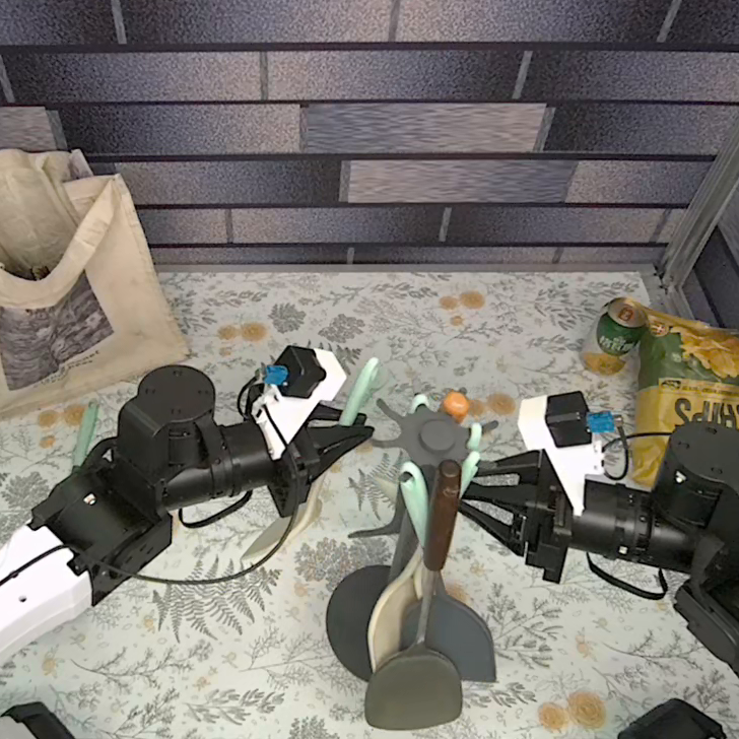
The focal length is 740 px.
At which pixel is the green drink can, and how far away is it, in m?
(623, 320), 1.022 m
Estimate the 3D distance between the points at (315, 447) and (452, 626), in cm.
24.0
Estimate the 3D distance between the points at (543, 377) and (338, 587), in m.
0.45
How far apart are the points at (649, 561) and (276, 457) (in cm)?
29.7
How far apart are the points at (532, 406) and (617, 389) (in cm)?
60.9
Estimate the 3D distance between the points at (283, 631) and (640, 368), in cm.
61.7
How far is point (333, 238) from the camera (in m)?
1.24
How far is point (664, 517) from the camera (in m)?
0.54
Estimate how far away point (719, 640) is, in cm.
50.3
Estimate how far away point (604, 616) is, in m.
0.87
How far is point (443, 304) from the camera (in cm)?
119.2
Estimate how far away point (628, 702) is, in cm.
81.3
